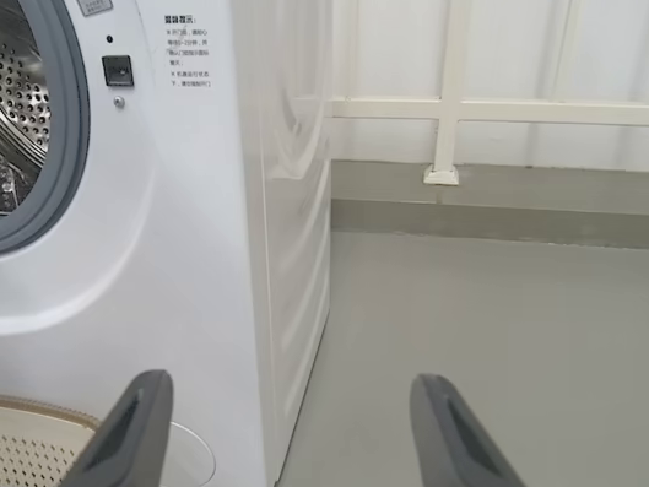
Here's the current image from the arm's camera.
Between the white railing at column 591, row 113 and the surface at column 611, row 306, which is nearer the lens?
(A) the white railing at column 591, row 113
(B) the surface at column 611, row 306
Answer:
(B)
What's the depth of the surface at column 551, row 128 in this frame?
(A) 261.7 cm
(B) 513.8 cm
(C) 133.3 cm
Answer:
(C)
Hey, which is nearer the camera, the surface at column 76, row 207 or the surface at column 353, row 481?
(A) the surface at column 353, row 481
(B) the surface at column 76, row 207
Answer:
(B)
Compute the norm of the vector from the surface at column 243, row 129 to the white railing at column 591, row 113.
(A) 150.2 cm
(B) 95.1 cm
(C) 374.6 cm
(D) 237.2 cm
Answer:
(B)
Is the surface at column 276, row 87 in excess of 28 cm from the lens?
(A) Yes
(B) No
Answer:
(A)
